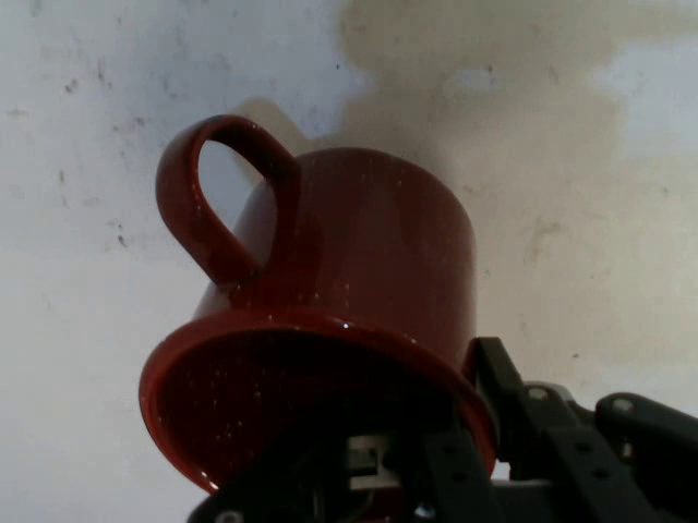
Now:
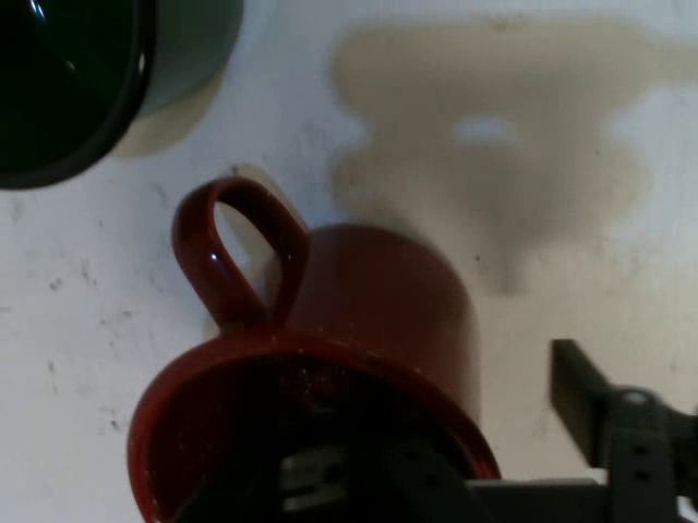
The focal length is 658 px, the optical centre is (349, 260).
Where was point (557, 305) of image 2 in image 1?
[567, 123]
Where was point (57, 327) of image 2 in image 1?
[70, 133]
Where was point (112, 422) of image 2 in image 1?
[119, 237]
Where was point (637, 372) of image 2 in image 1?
[636, 194]
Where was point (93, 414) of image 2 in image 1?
[101, 228]
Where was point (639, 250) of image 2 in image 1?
[653, 64]
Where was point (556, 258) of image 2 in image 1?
[571, 72]
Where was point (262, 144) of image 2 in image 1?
out of view
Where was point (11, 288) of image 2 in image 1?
[25, 89]
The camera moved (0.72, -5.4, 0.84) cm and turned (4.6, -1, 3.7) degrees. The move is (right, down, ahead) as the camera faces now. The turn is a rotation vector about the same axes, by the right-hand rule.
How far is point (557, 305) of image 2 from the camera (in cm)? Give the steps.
Match in image 1: (567, 123)
Lens distortion: small
Corrected for the turn = (567, 123) rotated by (-4.6, 1, -3.7) degrees = (569, 163)
Shift in y = 163 - 305 = -142 px
Pixels from centre = 163 - 260 = -97 px
Depth = (focal length * move down - pixels from centre * move ahead) / shift = (658 * (-5.4) - (-97) * 0.84) / (-142) = (-3553.2 - (-81.48)) / (-142) = -3471.72 / (-142) = 24.4 cm
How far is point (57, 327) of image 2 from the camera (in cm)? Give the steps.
Match in image 1: (70, 133)
Lens distortion: small
Corrected for the turn = (70, 133) rotated by (-4.6, 1, -3.7) degrees = (81, 205)
Shift in y = 205 - 327 = -122 px
Pixels from centre = 205 - 260 = -55 px
Depth = (focal length * move down - pixels from centre * move ahead) / shift = (658 * (-5.4) - (-55) * 0.84) / (-122) = (-3553.2 - (-46.2)) / (-122) = -3507 / (-122) = 28.7 cm
